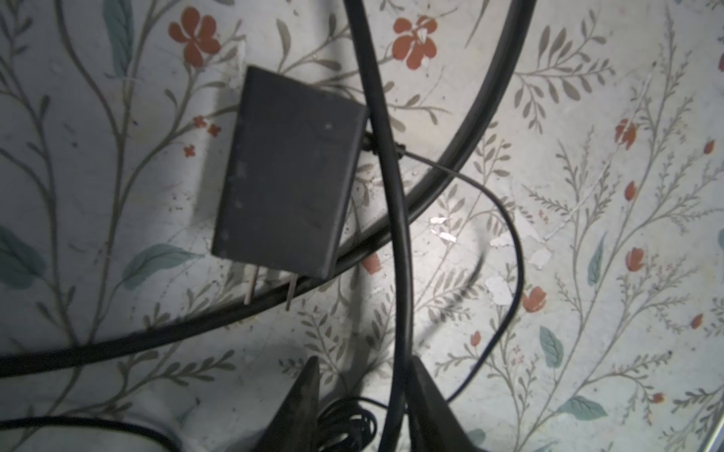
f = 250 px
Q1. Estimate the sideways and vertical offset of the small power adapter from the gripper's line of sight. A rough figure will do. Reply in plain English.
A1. Shift 16 mm to the left and 79 mm up.

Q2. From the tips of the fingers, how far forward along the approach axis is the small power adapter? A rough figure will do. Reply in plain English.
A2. Roughly 11 mm ahead of the tips.

